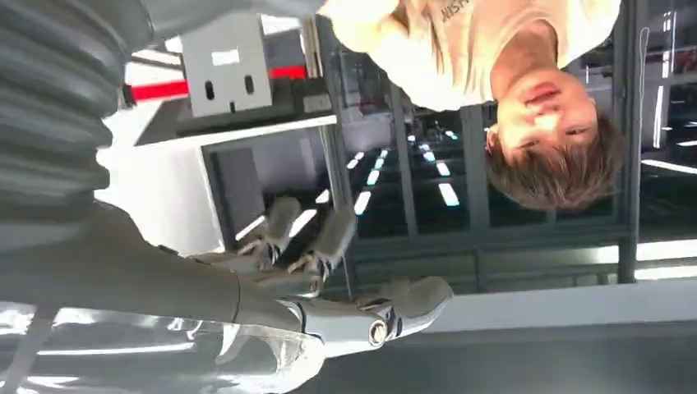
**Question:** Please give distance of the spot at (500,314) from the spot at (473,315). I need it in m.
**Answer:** 0.215 m

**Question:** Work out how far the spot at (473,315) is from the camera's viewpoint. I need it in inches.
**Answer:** 112.7 in

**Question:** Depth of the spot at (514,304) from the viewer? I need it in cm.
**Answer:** 281.1 cm

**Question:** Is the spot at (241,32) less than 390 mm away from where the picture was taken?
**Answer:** nope

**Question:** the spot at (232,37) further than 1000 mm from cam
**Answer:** nope

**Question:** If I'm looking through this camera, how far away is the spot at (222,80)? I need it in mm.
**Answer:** 863 mm

